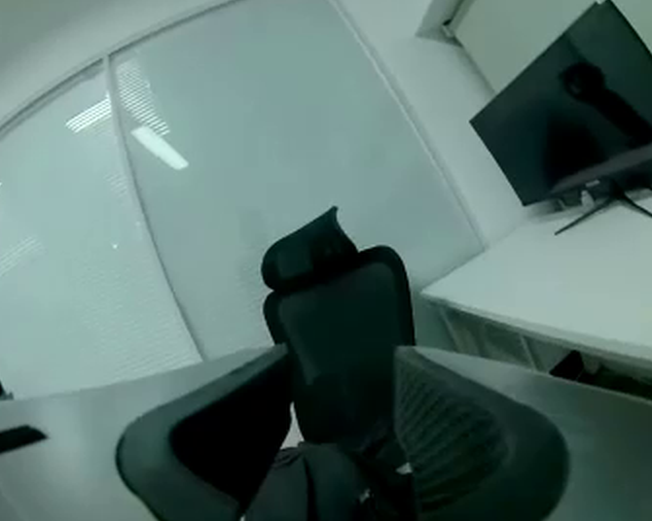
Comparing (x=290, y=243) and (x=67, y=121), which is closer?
(x=290, y=243)

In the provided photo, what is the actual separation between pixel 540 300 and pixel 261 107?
1.226 meters

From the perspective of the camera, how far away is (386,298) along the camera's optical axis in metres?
0.755

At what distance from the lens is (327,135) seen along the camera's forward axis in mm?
1172

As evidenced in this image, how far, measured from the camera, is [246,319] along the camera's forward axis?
3.748 feet

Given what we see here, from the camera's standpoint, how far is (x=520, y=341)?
4.071 feet

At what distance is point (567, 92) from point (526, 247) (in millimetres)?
519

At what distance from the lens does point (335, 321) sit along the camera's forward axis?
861 mm

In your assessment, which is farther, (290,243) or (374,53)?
(374,53)

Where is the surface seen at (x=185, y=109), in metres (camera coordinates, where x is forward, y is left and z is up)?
(1.136, 0.646, 0.661)

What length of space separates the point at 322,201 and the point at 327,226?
1.101ft

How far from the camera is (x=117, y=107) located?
1109 mm

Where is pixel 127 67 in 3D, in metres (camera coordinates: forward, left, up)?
(1.116, 1.034, 0.939)

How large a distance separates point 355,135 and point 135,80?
113.2 cm

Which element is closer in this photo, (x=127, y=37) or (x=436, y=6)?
(x=436, y=6)

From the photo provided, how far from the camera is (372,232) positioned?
3.862 ft

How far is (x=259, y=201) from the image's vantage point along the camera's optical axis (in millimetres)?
1152

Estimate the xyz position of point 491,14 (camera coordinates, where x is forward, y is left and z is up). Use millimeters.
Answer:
(885, -735, 1039)

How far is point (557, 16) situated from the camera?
64.9 centimetres

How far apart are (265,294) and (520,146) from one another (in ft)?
3.506

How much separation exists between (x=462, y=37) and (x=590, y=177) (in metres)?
1.011
